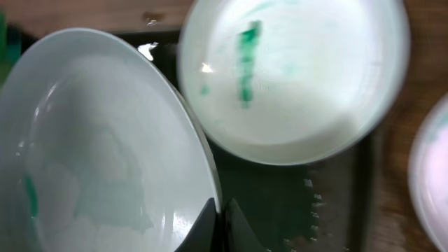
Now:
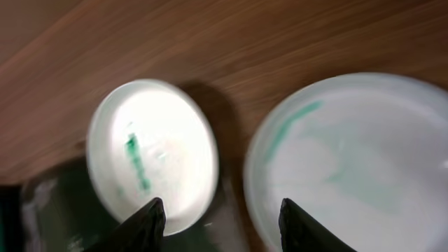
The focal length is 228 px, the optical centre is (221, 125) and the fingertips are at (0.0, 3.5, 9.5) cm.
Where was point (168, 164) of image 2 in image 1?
[294, 80]
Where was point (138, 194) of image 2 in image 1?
[232, 103]
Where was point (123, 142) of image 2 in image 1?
[238, 30]
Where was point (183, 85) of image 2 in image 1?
out of view
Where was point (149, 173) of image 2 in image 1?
[259, 83]
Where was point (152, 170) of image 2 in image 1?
[266, 80]
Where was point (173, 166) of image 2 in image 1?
[302, 86]
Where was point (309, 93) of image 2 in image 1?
out of view
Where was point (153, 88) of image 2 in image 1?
out of view
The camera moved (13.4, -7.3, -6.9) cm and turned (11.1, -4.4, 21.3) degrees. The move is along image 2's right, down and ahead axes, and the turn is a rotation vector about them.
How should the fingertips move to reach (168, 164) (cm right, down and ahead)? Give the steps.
Same point in image 1: (294, 80)
Lens distortion: small
Corrected for the turn = (294, 80) rotated by (-11.1, 4.4, -21.3) degrees = (298, 97)
Parallax in x = 298 - 168 = 130 px
Pixels from centre = 298 - 221 = 77 px
Depth = (focal length * move right - pixels from centre * move ahead) / parallax = (228 * 13.4 - 77 * (-6.9)) / 130 = (3055.2 - (-531.3)) / 130 = 3586.5 / 130 = 27.6 cm
Right of the camera = (x - centre x) * depth / focal length = (168 - 221) * 27.6 / 228 = -6.4 cm
Down from the camera = (y - centre y) * depth / focal length = (164 - 125) * 27.6 / 228 = 4.7 cm
From the fingertips = (right, down, depth) - fingertips = (-6.4, 4.7, 27.6) - (0.0, 3.5, 9.5) = (-6.4, 1.2, 18.1) cm
Would the fingertips close on that exact spot? no
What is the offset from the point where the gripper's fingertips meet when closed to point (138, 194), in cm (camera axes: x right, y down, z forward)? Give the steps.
Same point in image 1: (232, 103)
Lens distortion: small
Corrected for the turn = (232, 103) rotated by (-11.1, 4.4, -21.3) degrees = (249, 141)
Parallax in x = 249 - 138 = 111 px
Pixels from centre = 249 - 221 = 28 px
Depth = (focal length * move right - pixels from centre * move ahead) / parallax = (228 * 13.4 - 28 * (-6.9)) / 111 = (3055.2 - (-193.2)) / 111 = 3248.4 / 111 = 29.3 cm
Right of the camera = (x - centre x) * depth / focal length = (138 - 221) * 29.3 / 228 = -10.7 cm
Down from the camera = (y - centre y) * depth / focal length = (194 - 125) * 29.3 / 228 = 8.9 cm
From the fingertips = (right, down, depth) - fingertips = (-10.7, 8.9, 29.3) - (0.0, 3.5, 9.5) = (-10.7, 5.4, 19.8) cm
Would the fingertips close on that exact spot? no
